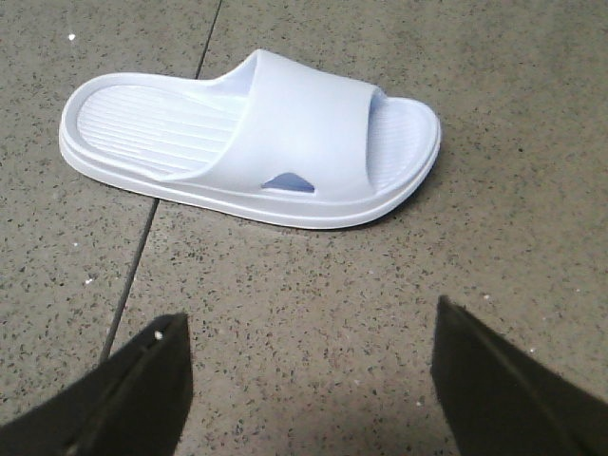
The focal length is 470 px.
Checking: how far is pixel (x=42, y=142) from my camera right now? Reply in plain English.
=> The z-distance from the camera to pixel (x=42, y=142) is 32.0 cm.
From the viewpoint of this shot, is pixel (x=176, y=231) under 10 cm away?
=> No
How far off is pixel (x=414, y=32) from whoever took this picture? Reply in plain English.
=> The z-distance from the camera to pixel (x=414, y=32) is 39.7 cm.
